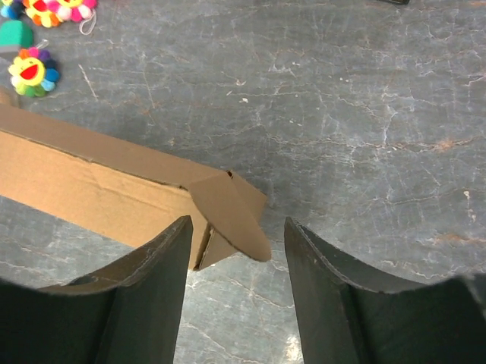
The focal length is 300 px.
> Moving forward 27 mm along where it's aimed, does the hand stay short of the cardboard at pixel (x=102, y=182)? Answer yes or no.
yes
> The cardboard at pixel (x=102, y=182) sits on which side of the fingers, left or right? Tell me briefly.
The cardboard at pixel (x=102, y=182)? left.
